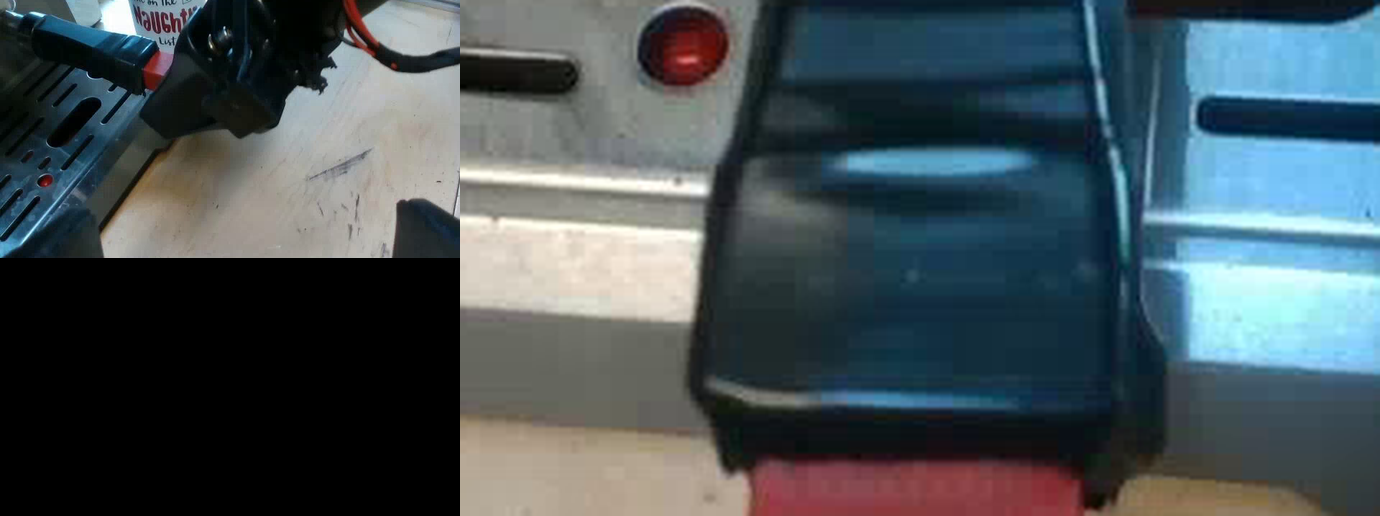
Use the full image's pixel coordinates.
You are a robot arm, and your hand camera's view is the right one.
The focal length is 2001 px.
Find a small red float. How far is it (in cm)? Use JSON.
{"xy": [684, 47], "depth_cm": 24.0}
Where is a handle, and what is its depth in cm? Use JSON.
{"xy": [918, 139], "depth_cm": 11.7}
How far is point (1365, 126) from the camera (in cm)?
22.5
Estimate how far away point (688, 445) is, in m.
0.280
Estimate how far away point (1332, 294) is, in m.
0.220
